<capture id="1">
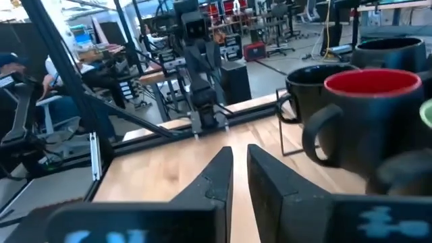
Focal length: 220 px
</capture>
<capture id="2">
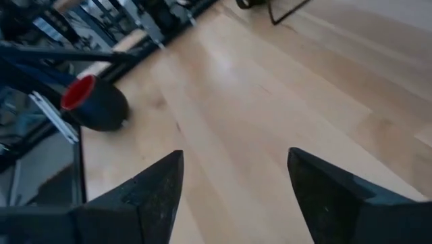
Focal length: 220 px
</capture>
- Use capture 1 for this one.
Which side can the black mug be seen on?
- Right
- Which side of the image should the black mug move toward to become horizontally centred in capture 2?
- Right
